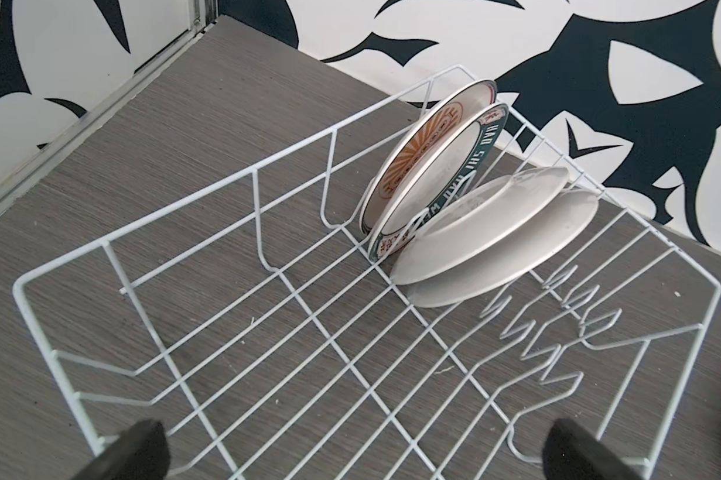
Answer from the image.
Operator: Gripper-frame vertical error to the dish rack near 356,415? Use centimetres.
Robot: 20.0 cm down
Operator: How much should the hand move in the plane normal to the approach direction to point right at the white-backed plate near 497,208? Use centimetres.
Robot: 11.8 cm to the right; 4.0 cm down
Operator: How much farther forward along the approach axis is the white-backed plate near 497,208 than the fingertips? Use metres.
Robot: 0.216 m
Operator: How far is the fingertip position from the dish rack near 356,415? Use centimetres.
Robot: 26.1 cm
